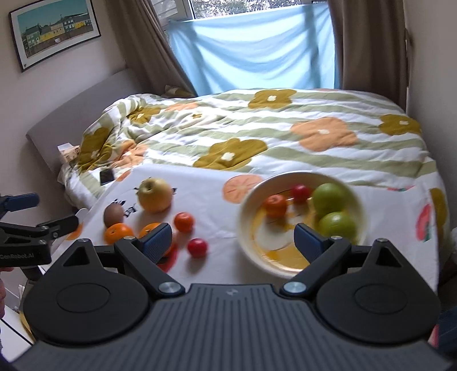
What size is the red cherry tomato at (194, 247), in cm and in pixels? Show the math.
Physical size ≈ 3.1 cm
Opposite edges: (187, 247), (207, 249)
Size in pixels = √((207 - 187)² + (249 - 247)²) = 20 px
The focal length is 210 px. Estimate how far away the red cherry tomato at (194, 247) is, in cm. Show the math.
Distance = focal length × physical size / size in pixels = 210 × 3.1 / 20 = 32.5 cm
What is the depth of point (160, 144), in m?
1.10
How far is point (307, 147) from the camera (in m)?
0.77
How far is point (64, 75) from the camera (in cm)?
105.8
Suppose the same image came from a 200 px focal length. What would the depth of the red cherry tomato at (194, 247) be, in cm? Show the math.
Distance = focal length × physical size / size in pixels = 200 × 3.1 / 20 = 31.0 cm
